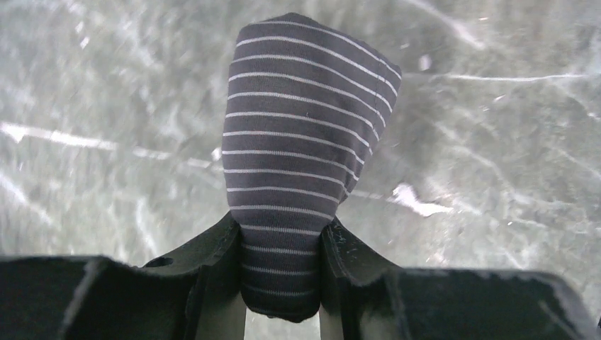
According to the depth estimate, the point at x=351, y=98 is 0.113 m from the camera.
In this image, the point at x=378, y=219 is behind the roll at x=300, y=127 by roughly 0.091 m.
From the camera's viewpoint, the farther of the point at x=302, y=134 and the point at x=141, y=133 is the point at x=141, y=133.
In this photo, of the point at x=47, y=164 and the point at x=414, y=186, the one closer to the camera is the point at x=414, y=186.
